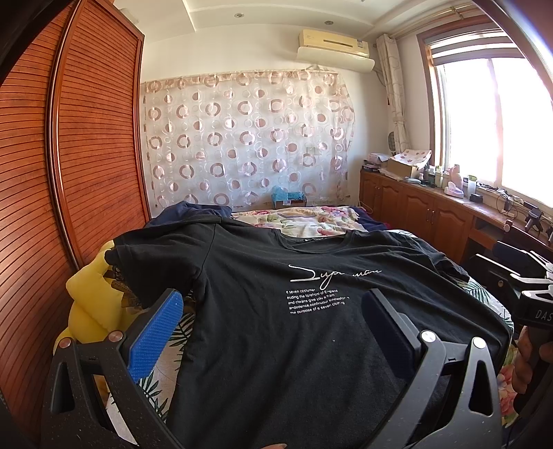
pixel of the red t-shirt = Not in the image.
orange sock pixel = Not in the image.
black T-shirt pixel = (277, 311)
